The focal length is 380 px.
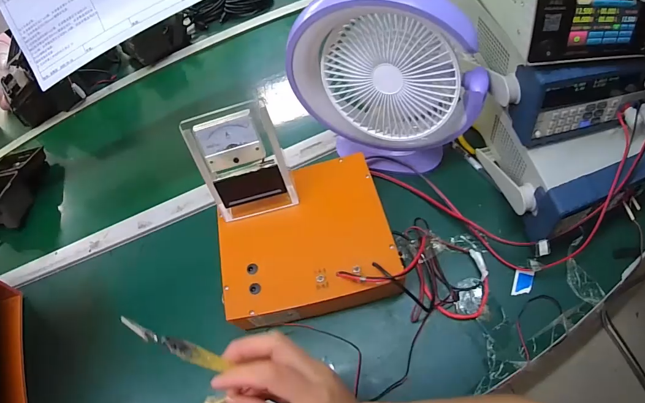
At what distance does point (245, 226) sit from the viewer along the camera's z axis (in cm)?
45.3

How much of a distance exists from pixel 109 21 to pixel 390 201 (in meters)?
0.408

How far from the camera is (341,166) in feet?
1.562

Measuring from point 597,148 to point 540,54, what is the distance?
6.58 inches

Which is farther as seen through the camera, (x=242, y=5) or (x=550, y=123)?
(x=242, y=5)

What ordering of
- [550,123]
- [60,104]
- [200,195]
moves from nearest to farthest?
[550,123] < [200,195] < [60,104]

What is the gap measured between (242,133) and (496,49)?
31.8cm

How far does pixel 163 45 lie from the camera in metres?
0.772

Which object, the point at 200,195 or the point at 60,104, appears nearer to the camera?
the point at 200,195

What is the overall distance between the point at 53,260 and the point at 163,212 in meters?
0.238

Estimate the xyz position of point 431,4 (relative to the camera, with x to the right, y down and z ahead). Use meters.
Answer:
(0.113, -0.193, 0.329)

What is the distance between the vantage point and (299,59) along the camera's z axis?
0.415 metres

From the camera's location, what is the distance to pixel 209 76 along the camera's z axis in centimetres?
88.0

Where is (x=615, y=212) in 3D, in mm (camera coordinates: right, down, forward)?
(461, 37, 459)

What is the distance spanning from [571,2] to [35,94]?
103.6cm

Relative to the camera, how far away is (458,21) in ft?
1.083

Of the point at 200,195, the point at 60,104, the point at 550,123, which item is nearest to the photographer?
the point at 550,123

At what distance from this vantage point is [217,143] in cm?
38.5

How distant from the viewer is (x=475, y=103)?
39.5 cm

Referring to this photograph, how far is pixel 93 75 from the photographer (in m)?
0.769

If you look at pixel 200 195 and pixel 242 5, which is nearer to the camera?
pixel 200 195

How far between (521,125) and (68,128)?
933 mm

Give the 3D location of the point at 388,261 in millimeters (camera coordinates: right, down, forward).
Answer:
(71, 66, 402)
